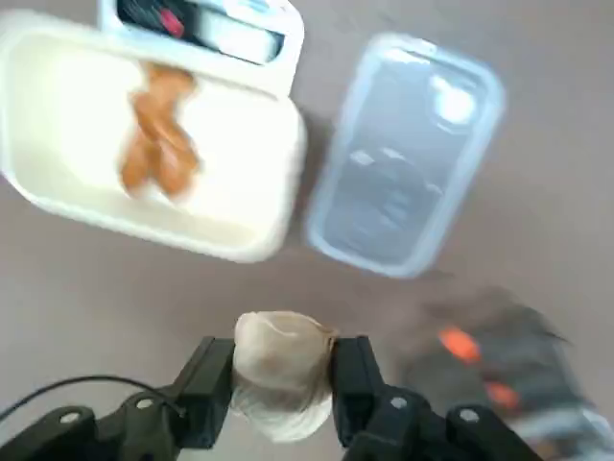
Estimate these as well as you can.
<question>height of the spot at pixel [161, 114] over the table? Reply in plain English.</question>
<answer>Relative to the table, the height of the spot at pixel [161, 114] is 1.9 inches.</answer>
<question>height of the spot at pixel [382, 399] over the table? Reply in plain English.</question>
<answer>Measured up from the table, the spot at pixel [382, 399] is at 9.7 inches.</answer>
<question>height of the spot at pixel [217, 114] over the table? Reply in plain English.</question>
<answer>The spot at pixel [217, 114] is 1.5 inches above the table.</answer>
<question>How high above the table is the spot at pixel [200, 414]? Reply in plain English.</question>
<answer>Measured up from the table, the spot at pixel [200, 414] is at 9.8 inches.</answer>
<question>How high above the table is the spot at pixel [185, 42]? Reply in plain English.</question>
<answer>Relative to the table, the height of the spot at pixel [185, 42] is 0.6 inches.</answer>
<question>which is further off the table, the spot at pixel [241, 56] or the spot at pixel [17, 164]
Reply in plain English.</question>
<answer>Of the spot at pixel [241, 56] and the spot at pixel [17, 164], the spot at pixel [17, 164] is higher.</answer>
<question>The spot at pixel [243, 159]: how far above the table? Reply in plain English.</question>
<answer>Measured up from the table, the spot at pixel [243, 159] is at 1.4 inches.</answer>
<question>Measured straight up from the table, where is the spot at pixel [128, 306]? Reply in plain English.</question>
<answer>Relative to the table, the height of the spot at pixel [128, 306] is 0.0 inches.</answer>
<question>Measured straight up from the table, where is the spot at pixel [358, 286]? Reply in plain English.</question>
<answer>Measured up from the table, the spot at pixel [358, 286] is at 0.0 inches.</answer>
